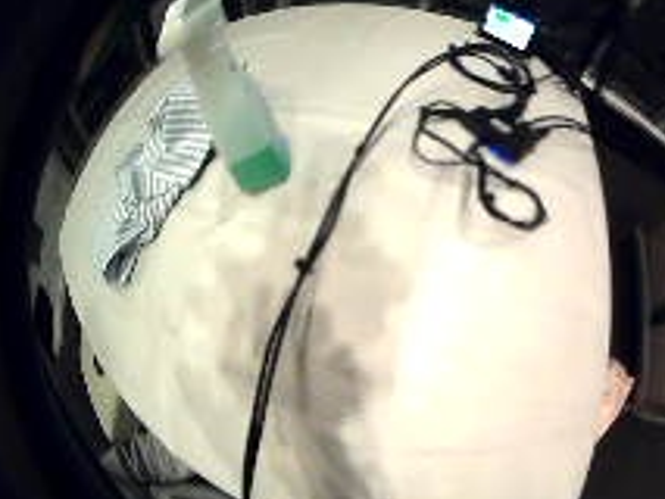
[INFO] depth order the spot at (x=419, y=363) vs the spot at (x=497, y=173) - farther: The spot at (x=497, y=173)
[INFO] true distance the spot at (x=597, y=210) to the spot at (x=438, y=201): 20.9 centimeters
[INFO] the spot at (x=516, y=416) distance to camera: 12.3 centimeters
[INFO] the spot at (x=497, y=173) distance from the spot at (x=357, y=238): 15.6 centimeters
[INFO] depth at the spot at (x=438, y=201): 20.4 centimeters
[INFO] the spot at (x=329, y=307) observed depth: 19.3 centimeters
